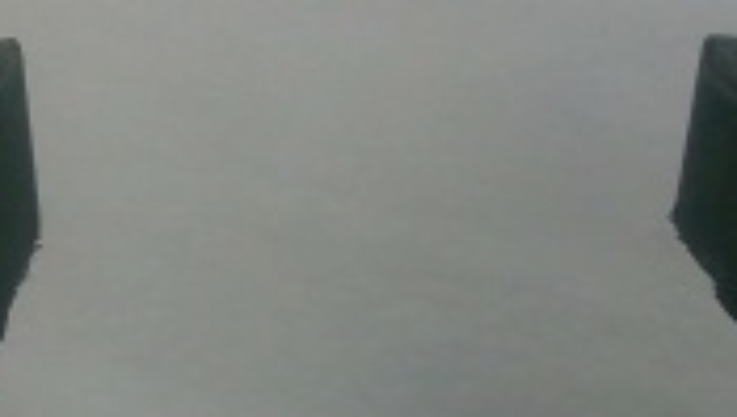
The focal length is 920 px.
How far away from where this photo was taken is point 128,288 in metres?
0.15

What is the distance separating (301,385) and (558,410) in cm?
3.9

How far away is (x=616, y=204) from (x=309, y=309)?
0.177 ft

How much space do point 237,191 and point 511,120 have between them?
50mm

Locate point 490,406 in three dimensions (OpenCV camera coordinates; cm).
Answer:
(1.8, 2.9, 14.3)

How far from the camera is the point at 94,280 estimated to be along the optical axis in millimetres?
155

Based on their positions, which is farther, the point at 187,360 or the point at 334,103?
the point at 334,103

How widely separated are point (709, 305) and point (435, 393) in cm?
4.5

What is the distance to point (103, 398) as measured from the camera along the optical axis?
146 mm

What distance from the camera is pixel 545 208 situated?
0.16 meters

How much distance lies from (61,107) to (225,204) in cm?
4.0

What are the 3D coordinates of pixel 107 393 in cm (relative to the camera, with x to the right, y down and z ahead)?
(-4.2, 2.9, 14.6)

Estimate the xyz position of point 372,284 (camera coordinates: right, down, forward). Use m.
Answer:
(0.000, 0.012, 0.153)

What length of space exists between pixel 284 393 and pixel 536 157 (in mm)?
59

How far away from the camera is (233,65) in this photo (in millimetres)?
173

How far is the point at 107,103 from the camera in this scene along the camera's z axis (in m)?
0.17

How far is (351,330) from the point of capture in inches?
5.88

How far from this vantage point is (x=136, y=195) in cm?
16.2

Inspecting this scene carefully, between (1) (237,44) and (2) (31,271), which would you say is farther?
(1) (237,44)

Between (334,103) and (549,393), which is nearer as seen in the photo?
(549,393)

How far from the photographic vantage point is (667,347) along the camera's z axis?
146mm
